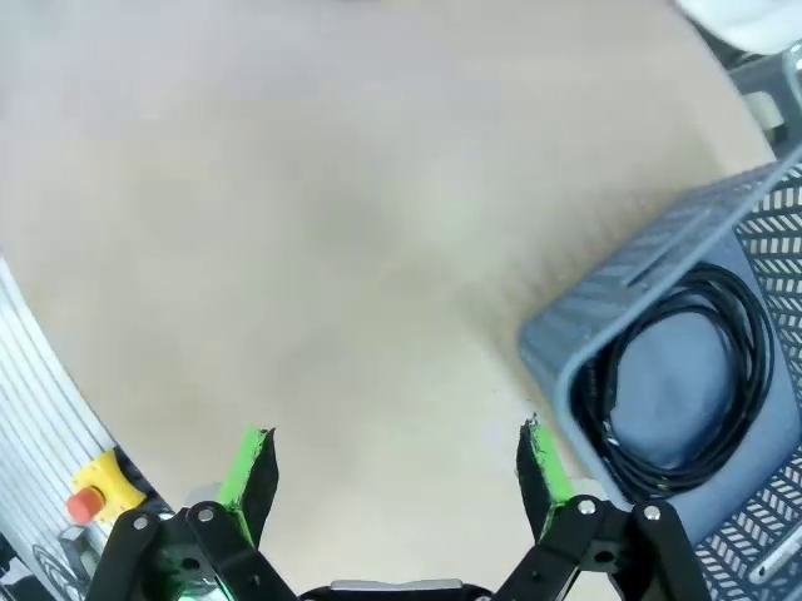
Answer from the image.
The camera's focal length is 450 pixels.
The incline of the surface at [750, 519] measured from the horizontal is 86 deg.
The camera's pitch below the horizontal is 84 deg.
